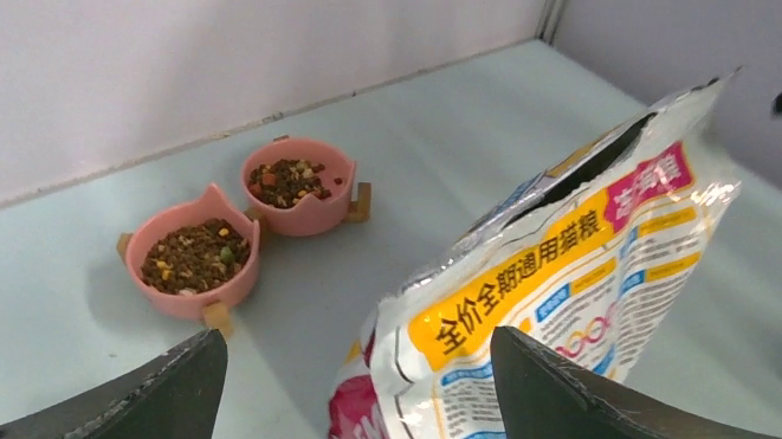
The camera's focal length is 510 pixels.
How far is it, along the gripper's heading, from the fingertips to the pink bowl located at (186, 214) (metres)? 0.32 m
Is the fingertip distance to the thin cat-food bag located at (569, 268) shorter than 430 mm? yes
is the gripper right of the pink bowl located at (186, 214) yes
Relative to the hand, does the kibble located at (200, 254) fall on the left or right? left
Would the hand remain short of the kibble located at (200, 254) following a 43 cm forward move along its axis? no
